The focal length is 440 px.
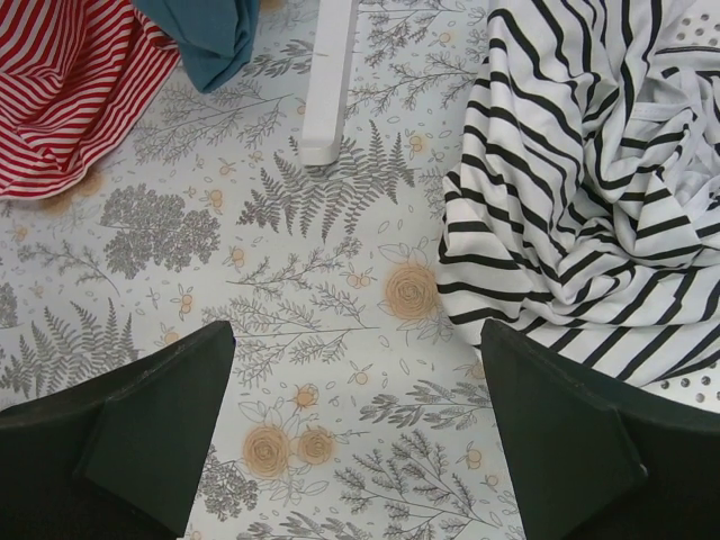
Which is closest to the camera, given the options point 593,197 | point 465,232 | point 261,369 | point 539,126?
point 465,232

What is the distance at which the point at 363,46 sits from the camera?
38.5 cm

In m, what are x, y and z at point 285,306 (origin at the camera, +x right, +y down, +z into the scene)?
(-0.062, 0.026, 0.366)

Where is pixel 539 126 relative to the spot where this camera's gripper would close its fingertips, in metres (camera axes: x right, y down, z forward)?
(0.102, -0.103, 0.098)

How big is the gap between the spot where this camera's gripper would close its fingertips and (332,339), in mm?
208

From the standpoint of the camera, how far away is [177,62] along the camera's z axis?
1.401ft

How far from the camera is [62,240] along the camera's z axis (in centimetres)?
42.7

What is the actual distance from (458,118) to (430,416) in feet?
0.773

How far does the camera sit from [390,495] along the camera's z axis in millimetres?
327

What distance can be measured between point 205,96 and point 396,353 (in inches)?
11.72

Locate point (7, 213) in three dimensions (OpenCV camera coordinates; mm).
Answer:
(-362, -63, 448)

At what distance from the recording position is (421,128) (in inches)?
14.28

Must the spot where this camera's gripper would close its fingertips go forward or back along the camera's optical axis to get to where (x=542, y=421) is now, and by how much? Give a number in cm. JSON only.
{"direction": "back", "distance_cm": 5.0}

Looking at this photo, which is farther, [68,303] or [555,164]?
[68,303]

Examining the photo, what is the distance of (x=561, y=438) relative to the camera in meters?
0.090

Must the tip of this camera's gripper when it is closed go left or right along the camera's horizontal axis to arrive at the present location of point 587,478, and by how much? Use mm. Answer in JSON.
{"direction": "right", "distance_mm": 43}

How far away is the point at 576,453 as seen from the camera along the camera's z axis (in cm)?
8.4

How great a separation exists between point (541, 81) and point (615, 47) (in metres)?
0.077

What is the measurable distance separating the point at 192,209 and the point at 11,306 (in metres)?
0.213

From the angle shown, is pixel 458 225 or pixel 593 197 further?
pixel 593 197

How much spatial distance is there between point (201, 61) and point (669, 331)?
43.0 cm

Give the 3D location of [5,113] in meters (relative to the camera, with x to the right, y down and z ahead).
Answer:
(-0.346, -0.158, 0.426)

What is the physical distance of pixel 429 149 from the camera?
1.177ft

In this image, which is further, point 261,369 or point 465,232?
point 261,369

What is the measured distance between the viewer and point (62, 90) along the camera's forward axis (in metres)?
0.418

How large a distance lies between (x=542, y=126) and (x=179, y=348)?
0.740 feet

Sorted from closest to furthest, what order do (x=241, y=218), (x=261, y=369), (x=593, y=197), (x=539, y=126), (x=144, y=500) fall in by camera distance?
1. (x=144, y=500)
2. (x=539, y=126)
3. (x=593, y=197)
4. (x=261, y=369)
5. (x=241, y=218)
